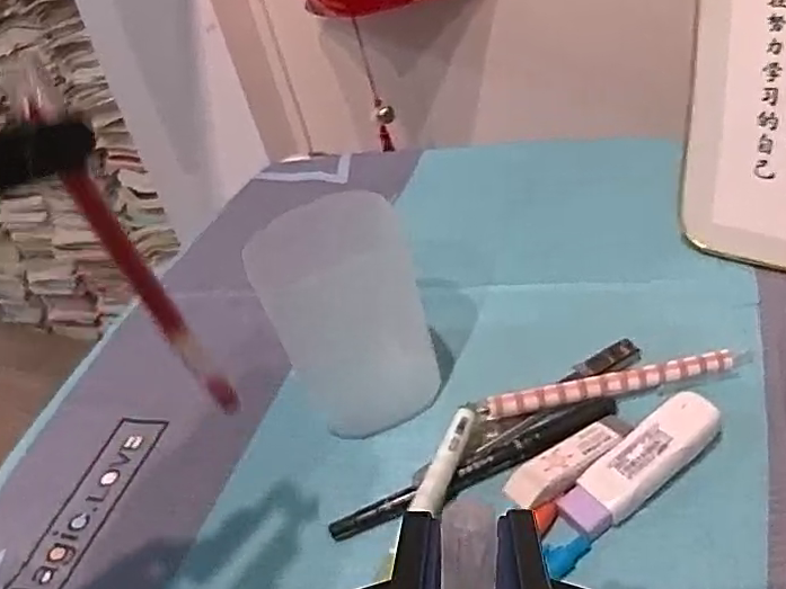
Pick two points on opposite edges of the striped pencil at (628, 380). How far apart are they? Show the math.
Actual span: about 12.5 cm
Edges: (479, 411), (737, 359)
Apparent span = sqrt((737 - 479)^2 + (411 - 359)^2) = 263 px
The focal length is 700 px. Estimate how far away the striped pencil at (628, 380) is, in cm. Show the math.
Distance = focal length * actual span / apparent span = 700 * 12.5 / 263 = 33.3 cm
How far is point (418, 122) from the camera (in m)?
0.788
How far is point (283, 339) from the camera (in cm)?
30.4
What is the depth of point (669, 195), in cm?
44.3
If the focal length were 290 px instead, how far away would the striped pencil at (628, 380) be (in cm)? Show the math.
Distance = focal length * actual span / apparent span = 290 * 12.5 / 263 = 13.8 cm
